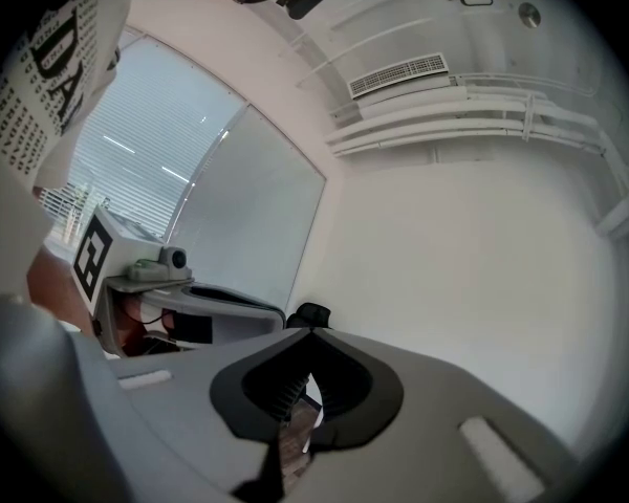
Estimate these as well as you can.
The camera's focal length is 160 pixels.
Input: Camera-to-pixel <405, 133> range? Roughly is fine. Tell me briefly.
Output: 120cm from the camera.
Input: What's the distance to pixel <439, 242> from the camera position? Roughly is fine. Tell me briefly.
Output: Somewhere near 111cm.
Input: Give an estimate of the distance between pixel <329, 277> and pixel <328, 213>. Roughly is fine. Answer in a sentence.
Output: It comes to 74cm.
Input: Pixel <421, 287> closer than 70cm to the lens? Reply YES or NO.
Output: NO.
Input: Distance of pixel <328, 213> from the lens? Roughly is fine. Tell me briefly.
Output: Approximately 183cm.
